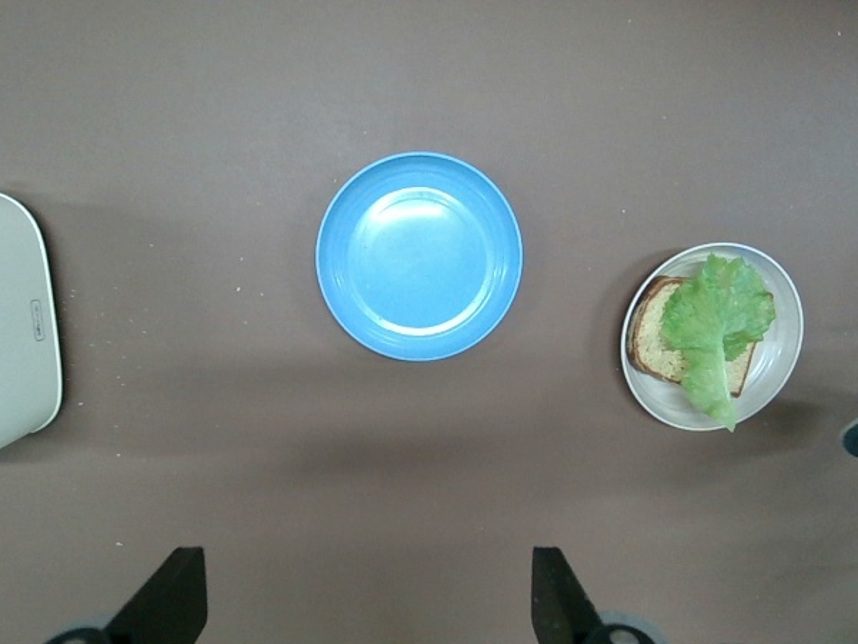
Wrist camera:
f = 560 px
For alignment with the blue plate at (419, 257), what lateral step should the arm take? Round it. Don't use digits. One inch to the right
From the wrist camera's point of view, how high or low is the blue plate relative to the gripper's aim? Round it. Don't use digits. Five inches up
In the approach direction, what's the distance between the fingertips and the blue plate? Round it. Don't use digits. Sixteen inches
